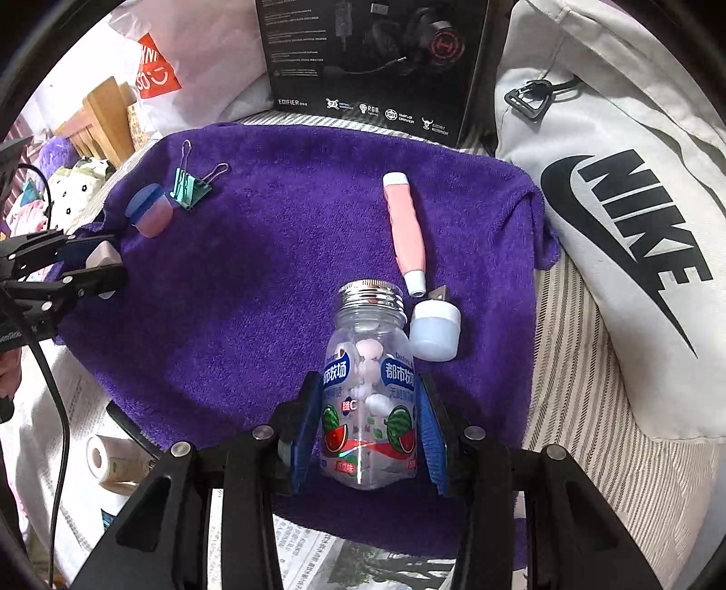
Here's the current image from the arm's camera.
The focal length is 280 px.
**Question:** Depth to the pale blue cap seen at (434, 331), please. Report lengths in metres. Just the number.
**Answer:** 0.116

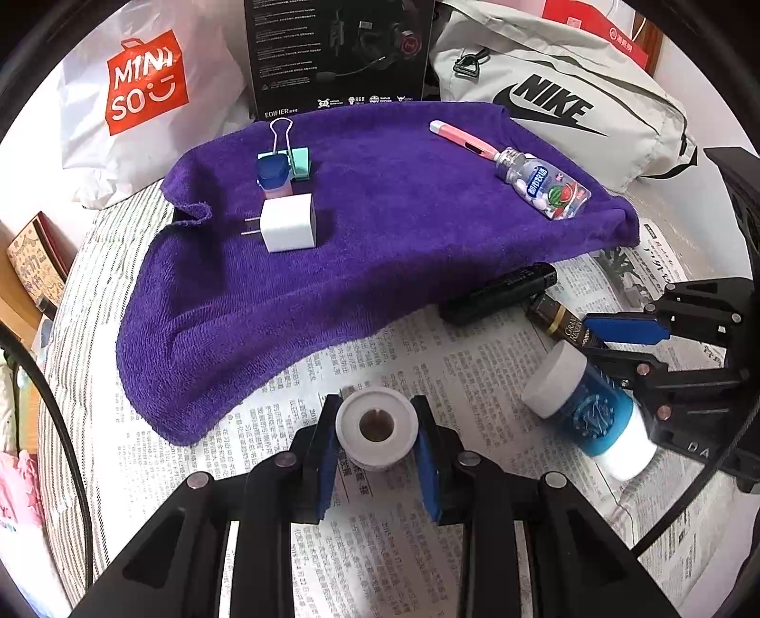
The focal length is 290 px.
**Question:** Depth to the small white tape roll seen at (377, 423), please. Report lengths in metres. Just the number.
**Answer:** 0.102

